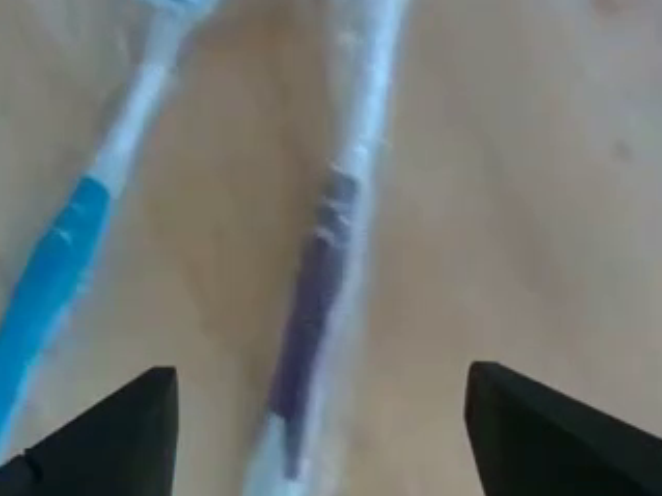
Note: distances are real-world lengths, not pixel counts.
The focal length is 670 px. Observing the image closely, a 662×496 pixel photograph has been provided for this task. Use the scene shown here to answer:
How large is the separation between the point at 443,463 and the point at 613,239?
59 mm

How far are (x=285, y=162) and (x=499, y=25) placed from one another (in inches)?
1.89

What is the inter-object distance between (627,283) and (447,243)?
3.9 cm

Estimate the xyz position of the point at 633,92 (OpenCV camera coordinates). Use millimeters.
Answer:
(59, -30, 138)

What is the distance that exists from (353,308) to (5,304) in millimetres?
71

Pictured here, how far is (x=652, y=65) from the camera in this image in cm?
13.8

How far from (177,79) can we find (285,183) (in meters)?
0.03

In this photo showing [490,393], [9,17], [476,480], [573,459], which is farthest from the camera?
[476,480]

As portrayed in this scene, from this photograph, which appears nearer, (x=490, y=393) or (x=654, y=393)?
(x=490, y=393)

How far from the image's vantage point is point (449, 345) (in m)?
0.14

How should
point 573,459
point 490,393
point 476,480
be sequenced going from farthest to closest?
point 476,480
point 490,393
point 573,459

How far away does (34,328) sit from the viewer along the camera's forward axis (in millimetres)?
130

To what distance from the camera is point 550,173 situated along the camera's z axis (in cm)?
13.8

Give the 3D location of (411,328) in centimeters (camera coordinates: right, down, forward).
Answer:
(1.6, 1.7, 14.1)

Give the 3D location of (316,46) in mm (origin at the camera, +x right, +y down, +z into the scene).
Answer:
(-3, -38, 130)

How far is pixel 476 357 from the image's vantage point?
14.3cm

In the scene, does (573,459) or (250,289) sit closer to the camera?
(573,459)

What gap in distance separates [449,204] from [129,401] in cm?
7.7

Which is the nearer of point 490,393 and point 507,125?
point 490,393

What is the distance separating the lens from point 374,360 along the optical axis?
5.54 inches

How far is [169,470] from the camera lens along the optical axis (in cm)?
9.3

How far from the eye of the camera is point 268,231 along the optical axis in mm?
134

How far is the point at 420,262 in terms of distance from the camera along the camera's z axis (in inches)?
5.45
